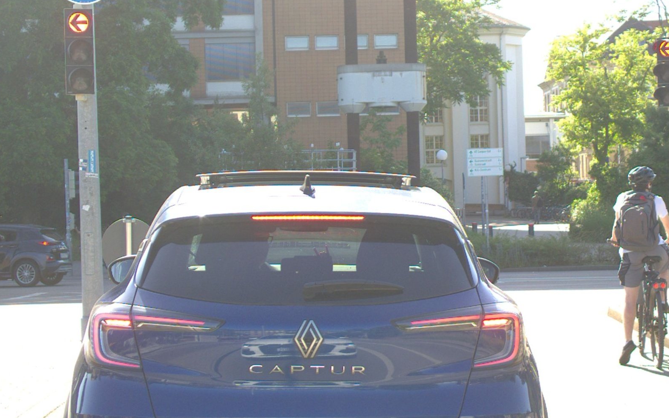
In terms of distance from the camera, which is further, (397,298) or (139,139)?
(139,139)

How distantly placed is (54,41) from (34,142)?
23.6 feet

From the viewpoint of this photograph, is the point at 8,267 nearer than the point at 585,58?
Yes

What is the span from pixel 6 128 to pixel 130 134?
5.40 metres

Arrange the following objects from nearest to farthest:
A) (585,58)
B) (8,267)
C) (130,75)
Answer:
(8,267) < (130,75) < (585,58)

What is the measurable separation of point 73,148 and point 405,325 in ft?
161

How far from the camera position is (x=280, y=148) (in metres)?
41.2

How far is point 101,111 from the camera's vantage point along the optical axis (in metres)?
52.7

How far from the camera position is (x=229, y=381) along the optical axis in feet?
16.0

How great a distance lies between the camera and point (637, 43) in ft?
261

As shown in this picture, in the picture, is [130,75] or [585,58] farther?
[585,58]

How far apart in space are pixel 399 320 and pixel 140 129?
4844 centimetres

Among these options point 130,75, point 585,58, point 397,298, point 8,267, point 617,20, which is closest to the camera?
point 397,298

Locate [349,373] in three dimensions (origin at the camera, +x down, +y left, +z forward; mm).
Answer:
(545, -52, 4846)

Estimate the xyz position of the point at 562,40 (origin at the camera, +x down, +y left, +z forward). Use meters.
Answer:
(-9.07, -12.31, 78.20)

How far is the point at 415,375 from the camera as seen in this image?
4880mm

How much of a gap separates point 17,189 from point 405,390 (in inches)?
1911

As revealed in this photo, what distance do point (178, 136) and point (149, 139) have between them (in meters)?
7.64

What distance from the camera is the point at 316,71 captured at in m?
79.6

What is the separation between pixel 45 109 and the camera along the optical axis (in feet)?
170

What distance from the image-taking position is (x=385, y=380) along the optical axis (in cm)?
489

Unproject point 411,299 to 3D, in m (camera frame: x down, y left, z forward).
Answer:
(0.31, -0.27, 5.04)

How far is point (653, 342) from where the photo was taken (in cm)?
1312
